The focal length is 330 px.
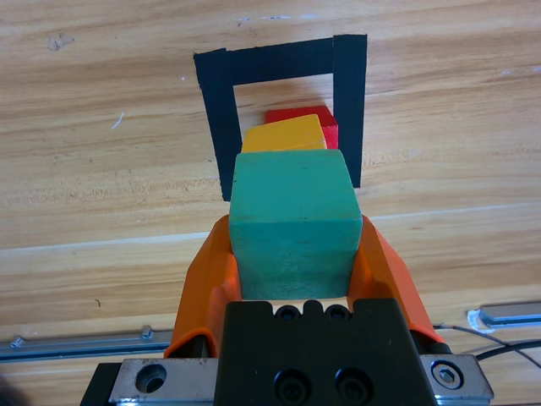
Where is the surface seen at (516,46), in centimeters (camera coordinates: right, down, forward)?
(14.6, -9.4, 19.6)

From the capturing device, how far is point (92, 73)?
20.2 cm

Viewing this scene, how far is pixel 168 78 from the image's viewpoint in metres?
0.204

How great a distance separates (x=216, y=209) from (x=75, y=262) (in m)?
0.137

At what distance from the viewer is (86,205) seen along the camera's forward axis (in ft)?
0.831

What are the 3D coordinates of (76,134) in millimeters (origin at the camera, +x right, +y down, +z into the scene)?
(-131, -48, 223)

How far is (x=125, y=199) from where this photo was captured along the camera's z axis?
25.0cm

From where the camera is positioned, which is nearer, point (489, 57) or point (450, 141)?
point (489, 57)

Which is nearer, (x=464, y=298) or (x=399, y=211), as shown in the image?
(x=399, y=211)

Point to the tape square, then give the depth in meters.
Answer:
(215,111), 0.216 meters

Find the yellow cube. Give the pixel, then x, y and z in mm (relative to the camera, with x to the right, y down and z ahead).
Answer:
(284, 134), at (7, -35, 165)

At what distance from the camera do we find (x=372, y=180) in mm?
243

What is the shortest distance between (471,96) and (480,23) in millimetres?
42

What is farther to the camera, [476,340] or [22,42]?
[476,340]

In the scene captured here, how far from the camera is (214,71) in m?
0.203

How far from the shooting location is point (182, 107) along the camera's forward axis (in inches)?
8.43

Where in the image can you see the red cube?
(321, 119)

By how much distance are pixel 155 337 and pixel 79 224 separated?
0.448 feet

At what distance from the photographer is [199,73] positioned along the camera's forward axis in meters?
0.203

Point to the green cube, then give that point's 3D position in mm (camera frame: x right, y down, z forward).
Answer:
[292,222], at (7, 5, 101)

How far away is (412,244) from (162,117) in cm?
21.7
